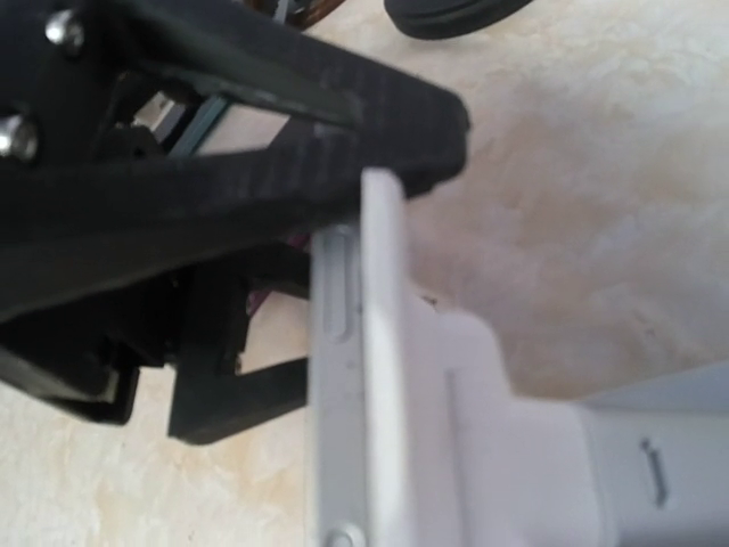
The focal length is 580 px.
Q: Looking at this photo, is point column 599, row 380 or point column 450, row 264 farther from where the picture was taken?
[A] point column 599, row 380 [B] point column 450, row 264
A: [B]
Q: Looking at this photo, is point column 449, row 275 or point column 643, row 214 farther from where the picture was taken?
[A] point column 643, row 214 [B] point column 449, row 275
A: [B]
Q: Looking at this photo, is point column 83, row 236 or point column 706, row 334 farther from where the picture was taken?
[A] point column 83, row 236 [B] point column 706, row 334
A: [B]
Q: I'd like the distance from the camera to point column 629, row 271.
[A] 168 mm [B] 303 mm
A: [A]
